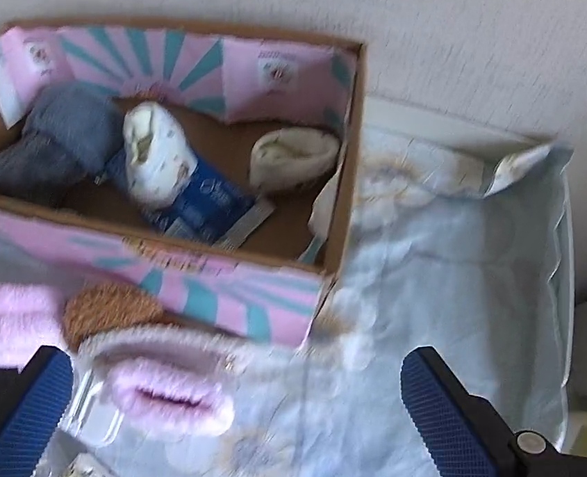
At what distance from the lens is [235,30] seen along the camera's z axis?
0.889 ft

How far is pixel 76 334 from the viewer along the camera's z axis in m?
0.256

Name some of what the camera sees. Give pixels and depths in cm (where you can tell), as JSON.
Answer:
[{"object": "blue packet", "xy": [205, 204], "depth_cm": 30.1}, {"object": "brown sock", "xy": [112, 309]}, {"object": "pink slipper sock", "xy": [178, 395], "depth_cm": 24.0}, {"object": "pink sock roll", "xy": [11, 326], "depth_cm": 23.4}]

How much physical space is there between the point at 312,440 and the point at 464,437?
21.1 centimetres

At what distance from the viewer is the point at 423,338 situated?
11.65 inches

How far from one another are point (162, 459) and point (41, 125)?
0.877ft

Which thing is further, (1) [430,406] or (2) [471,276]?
(2) [471,276]

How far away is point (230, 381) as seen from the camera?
0.274m

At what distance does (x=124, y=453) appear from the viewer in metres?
0.255

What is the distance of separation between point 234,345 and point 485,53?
26.3cm

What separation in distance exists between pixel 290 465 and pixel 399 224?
0.635ft

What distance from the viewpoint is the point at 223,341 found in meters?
0.278

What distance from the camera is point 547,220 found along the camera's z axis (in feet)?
1.034

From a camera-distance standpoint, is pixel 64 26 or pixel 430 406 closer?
pixel 430 406

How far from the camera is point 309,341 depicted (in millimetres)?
288

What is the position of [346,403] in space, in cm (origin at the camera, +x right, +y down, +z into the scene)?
(3.9, 11.1, 27.5)

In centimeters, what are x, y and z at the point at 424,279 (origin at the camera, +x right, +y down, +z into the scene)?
(10.0, 3.1, 31.4)
